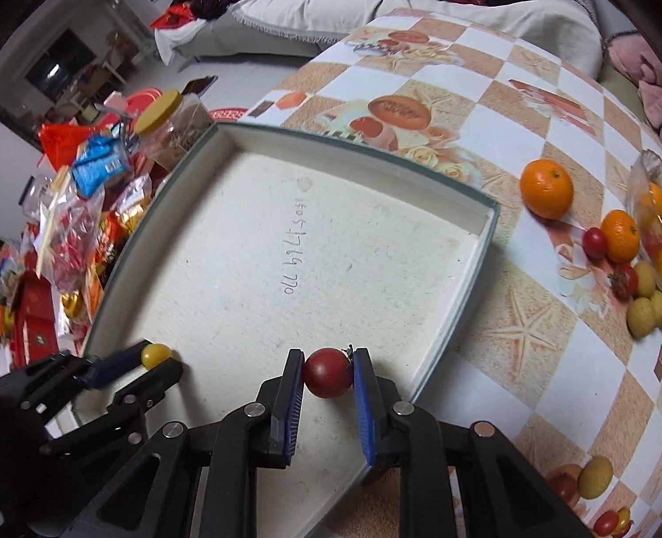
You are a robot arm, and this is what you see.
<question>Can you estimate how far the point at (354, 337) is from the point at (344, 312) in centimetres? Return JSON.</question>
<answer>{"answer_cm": 1.5}</answer>
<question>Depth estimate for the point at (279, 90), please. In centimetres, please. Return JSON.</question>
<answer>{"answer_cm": 23.4}</answer>
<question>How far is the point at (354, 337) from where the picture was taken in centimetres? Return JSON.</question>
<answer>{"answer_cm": 13.7}</answer>
